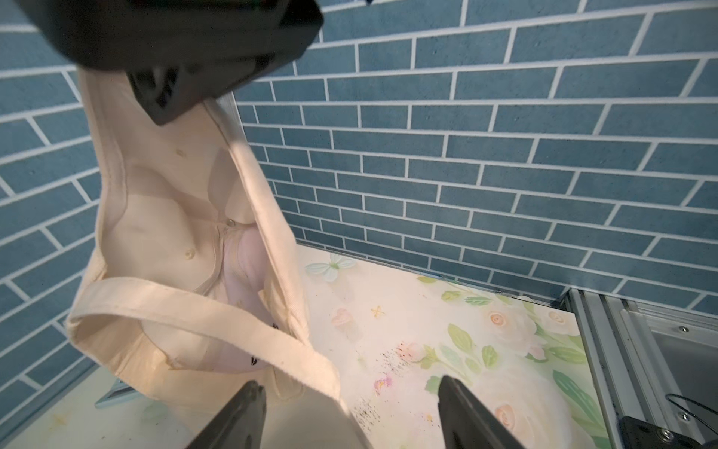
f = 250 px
Input: Please compute the straight-line distance between pixel x=431, y=117 and pixel x=436, y=189. (Unit: meters) Just the number.
Output: 0.121
Input: what's the real distance pixel x=644, y=214 to pixel x=510, y=262
(Unit: meters) Just the number.
Output: 0.189
Input: how far between pixel x=426, y=77 and pixel x=606, y=314
(Unit: meters) Just the number.
Output: 0.479
Input: What is the depth value of pixel x=644, y=214 in meters? Just the number.
Output: 0.368
Input: I'd like the distance from the camera to pixel x=426, y=77. (Unit: meters) Just the number.
Output: 0.388
